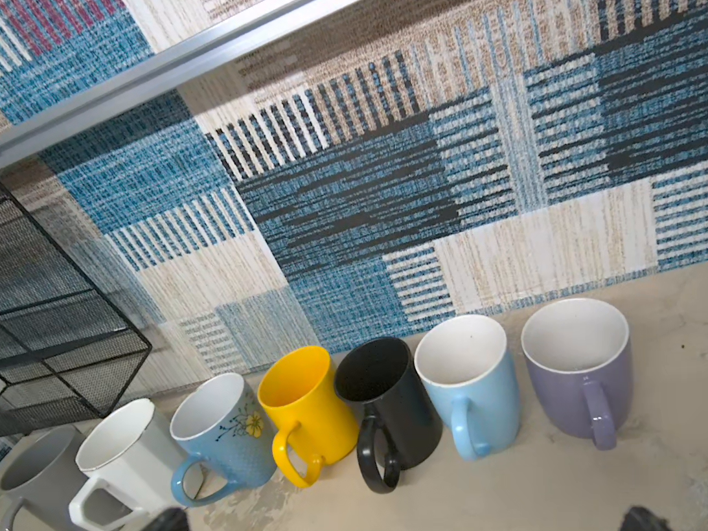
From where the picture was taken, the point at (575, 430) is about 35 cm away.
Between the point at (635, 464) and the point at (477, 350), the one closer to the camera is the point at (635, 464).
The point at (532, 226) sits 51 cm from the camera.
